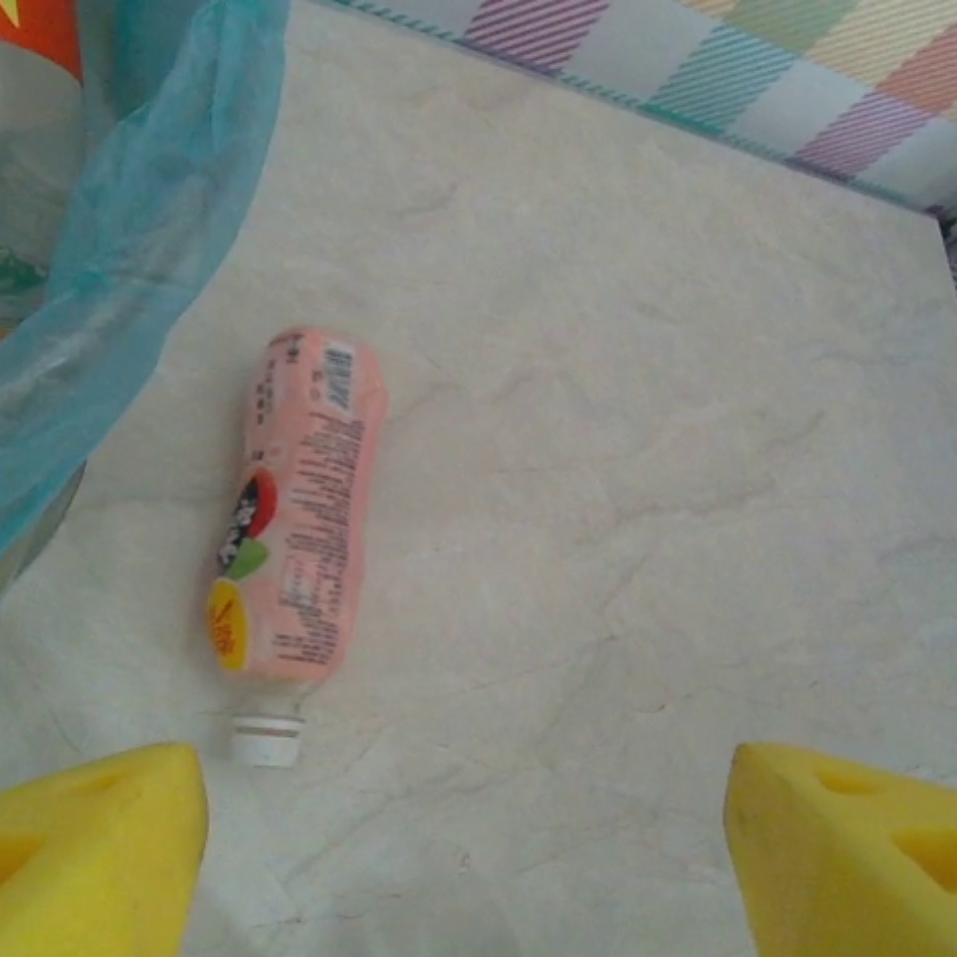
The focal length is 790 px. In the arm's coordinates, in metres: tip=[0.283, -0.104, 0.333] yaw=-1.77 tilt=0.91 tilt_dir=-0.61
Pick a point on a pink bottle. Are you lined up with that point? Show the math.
Pink bottle: pixel (303, 506)
Spot straight below the gripper: (143, 784)
Offset right in the image ≈ 0.046 m
Offset up in the image ≈ 0.117 m
Image right, in the arm's axes = (cos(yaw), sin(yaw)) = (cos(-1.77), sin(-1.77)) = (-0.198, -0.980)
Image up, in the arm's axes = (-sin(yaw), cos(yaw)) = (0.980, -0.198)
Move = offset right · image right + offset up · image up = 0.046 · (-0.198, -0.980) + 0.117 · (0.980, -0.198) = (0.106, -0.068) m
Target = tip + move = (0.283, -0.104) + (0.106, -0.068) = (0.389, -0.172) m
Distance to move = √(0.106² + (-0.068)²) = 0.126 m
Lined up (within 0.02 m)? 0.126 ≥ 0.02, so no
